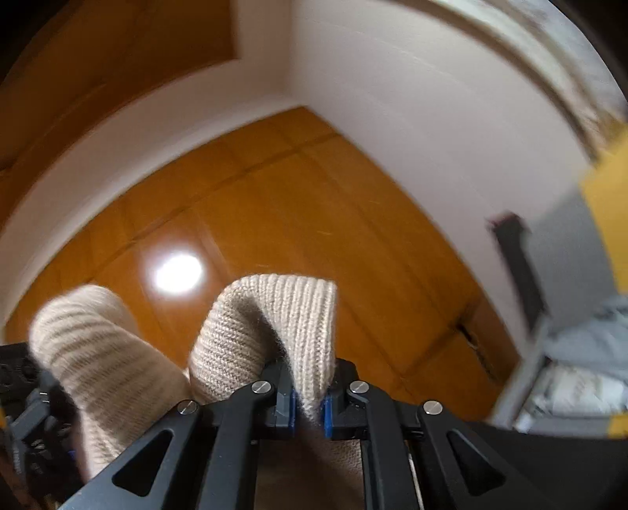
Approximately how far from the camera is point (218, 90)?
1.255 m

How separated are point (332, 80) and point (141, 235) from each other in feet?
5.146

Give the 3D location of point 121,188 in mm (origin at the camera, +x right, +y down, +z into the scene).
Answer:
(-1282, -587, 1209)

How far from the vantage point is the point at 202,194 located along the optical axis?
1.254 m

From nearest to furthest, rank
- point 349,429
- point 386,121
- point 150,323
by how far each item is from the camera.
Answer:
point 349,429 → point 150,323 → point 386,121

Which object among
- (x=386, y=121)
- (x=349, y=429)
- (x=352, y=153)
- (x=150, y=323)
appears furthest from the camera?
(x=352, y=153)

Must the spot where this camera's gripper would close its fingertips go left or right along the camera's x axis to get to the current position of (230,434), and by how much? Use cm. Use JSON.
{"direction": "left", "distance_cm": 2.4}

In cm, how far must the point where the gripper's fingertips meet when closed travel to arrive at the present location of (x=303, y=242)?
110.5

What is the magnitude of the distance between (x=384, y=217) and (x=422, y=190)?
307mm

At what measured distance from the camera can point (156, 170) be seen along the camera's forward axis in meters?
1.293

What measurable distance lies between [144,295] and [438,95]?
1777mm

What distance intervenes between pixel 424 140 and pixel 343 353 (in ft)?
3.860

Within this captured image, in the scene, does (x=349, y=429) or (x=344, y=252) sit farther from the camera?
(x=344, y=252)

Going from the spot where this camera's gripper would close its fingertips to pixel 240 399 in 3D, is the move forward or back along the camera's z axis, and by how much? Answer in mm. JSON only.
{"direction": "back", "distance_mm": 58}

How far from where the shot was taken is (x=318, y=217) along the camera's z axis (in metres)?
1.273

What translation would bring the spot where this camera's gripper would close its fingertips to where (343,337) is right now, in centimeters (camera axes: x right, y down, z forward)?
(15.5, 25.6, 94.8)

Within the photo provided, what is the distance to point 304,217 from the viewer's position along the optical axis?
126.5cm

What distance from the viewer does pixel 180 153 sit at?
4.359 ft

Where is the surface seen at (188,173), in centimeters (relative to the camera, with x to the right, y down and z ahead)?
(-76.5, -63.9, 130.2)

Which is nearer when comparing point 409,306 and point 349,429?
point 349,429

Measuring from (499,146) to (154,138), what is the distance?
6.583 ft

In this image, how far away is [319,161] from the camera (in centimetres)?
141.5

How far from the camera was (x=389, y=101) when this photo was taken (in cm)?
105.1

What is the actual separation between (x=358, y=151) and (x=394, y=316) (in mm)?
1119

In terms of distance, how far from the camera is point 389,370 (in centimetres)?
103.2

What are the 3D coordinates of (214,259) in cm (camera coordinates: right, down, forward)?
(-47.3, -6.9, 113.8)

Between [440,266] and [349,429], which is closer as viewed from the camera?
[349,429]
